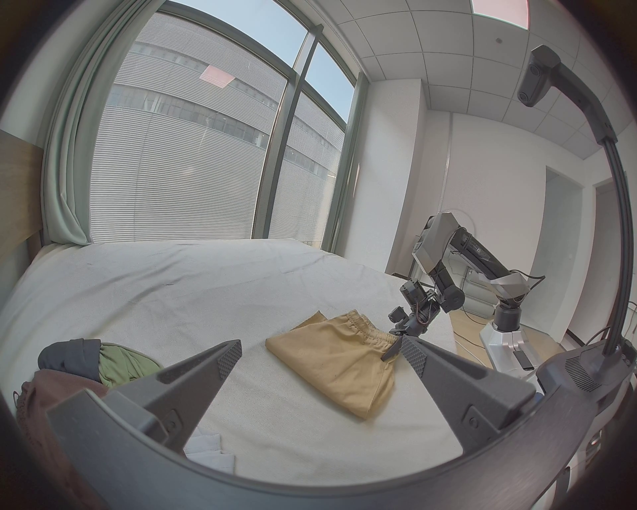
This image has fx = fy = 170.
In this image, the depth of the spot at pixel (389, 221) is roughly 6.6 ft.
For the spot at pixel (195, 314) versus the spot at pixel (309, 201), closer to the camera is the spot at pixel (195, 314).
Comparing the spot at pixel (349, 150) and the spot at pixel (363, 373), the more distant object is the spot at pixel (349, 150).
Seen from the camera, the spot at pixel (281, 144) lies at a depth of 4.4 ft.
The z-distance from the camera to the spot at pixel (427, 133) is 6.9 ft.
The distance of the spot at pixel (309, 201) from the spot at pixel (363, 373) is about 6.2 ft.
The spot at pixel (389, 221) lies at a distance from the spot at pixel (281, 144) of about 4.9 ft.
